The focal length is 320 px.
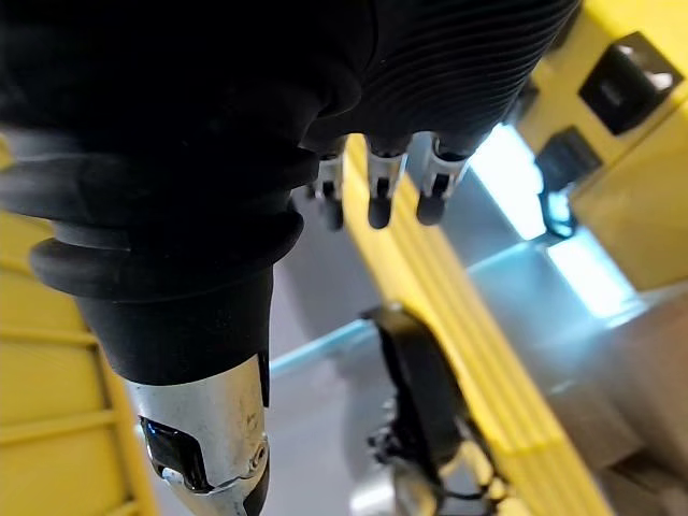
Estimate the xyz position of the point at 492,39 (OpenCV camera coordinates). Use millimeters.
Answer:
(34, -50, 70)

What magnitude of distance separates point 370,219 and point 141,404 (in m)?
0.138

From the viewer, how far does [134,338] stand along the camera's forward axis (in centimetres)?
7.0

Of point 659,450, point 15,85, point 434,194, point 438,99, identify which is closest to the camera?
point 15,85

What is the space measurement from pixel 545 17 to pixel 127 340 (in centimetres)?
11.1

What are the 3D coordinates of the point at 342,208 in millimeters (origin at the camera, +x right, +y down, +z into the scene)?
(4, -32, 168)

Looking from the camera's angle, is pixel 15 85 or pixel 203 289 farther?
pixel 203 289

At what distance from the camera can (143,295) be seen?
6.1cm

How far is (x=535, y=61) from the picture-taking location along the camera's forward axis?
8.3 centimetres

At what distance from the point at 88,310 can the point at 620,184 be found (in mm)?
704

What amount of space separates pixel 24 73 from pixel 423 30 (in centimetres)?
6.7

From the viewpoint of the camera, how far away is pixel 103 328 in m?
0.069

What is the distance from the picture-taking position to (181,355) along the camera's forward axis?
2.94 inches

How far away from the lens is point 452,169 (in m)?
0.138

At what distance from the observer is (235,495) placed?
9.5cm

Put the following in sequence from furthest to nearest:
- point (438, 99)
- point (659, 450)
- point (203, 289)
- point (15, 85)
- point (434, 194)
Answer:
point (659, 450)
point (434, 194)
point (438, 99)
point (203, 289)
point (15, 85)

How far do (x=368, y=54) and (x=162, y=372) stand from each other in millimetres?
83

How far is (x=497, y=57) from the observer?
0.248ft

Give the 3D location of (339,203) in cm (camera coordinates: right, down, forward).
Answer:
(0.2, -3.3, 16.4)

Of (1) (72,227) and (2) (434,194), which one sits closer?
(1) (72,227)

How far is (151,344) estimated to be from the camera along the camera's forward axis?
0.234 ft
